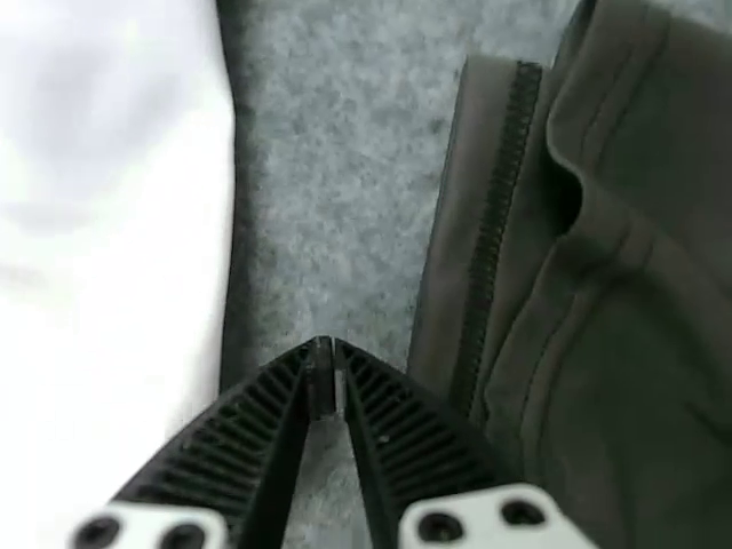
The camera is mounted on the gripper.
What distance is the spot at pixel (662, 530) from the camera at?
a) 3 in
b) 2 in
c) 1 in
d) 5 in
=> d) 5 in
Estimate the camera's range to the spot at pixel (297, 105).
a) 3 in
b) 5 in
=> b) 5 in
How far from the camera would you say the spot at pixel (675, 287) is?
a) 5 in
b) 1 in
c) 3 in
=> a) 5 in
